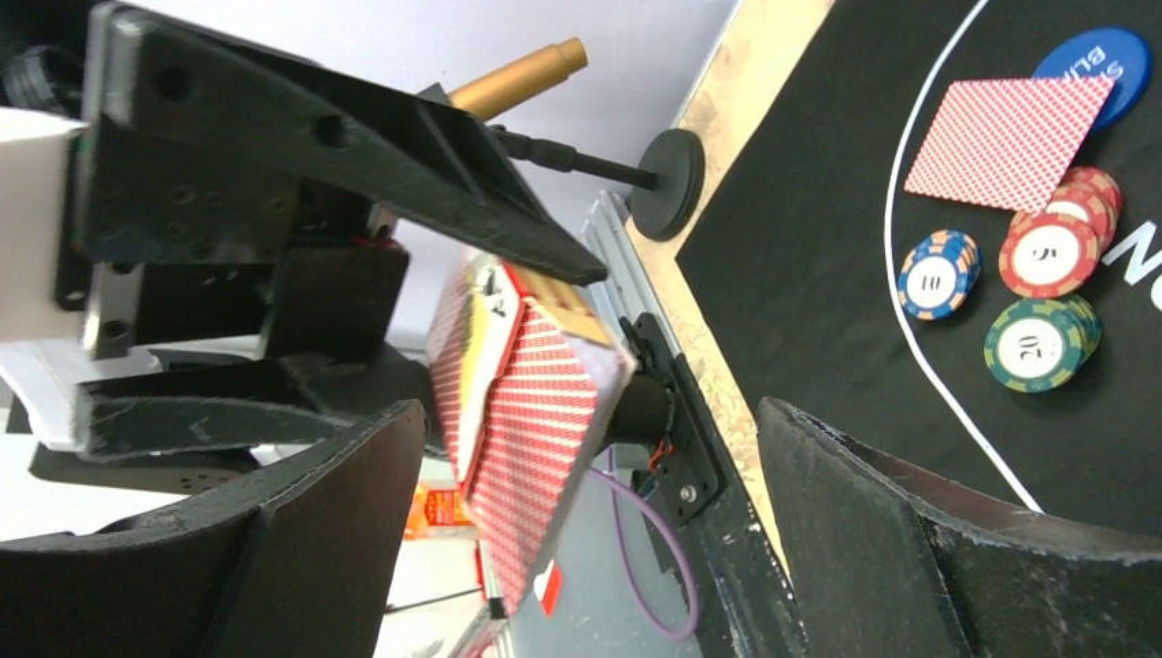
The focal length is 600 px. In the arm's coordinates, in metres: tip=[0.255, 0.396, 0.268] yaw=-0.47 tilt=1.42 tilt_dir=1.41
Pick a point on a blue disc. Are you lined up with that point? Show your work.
Blue disc: pixel (1107, 51)
Where the gripper would land if lowered vertically: (584, 442)
Error right in the image ≈ 0.069 m
Error up in the image ≈ 0.190 m
Image right, in the arm's axes = (cos(yaw), sin(yaw)) = (cos(-0.47), sin(-0.47)) = (0.892, -0.453)
Image up, in the arm's axes = (-sin(yaw), cos(yaw)) = (0.453, 0.892)
Move = error right × image right + error up × image up = 0.069 × (0.892, -0.453) + 0.190 × (0.453, 0.892) = (0.148, 0.138) m
New position = tip + move = (0.255, 0.396) + (0.148, 0.138) = (0.403, 0.534) m
Distance to move = √(0.148² + 0.138²) = 0.202 m
Lined up (within 0.02 m)? 0.202 ≥ 0.02, so no
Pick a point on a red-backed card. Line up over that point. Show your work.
Red-backed card: pixel (1010, 124)
Where the gripper would land if lowered vertically: (584, 442)
Error right in the image ≈ 0.026 m
Error up in the image ≈ 0.183 m
Image right, in the arm's axes = (cos(yaw), sin(yaw)) = (cos(-0.47), sin(-0.47)) = (0.892, -0.453)
Image up, in the arm's axes = (-sin(yaw), cos(yaw)) = (0.453, 0.892)
Move = error right × image right + error up × image up = 0.026 × (0.892, -0.453) + 0.183 × (0.453, 0.892) = (0.106, 0.151) m
New position = tip + move = (0.255, 0.396) + (0.106, 0.151) = (0.361, 0.547) m
Distance to move = √(0.106² + 0.151²) = 0.184 m
Already lined up (within 0.02 m)? 0.184 ≥ 0.02, so no
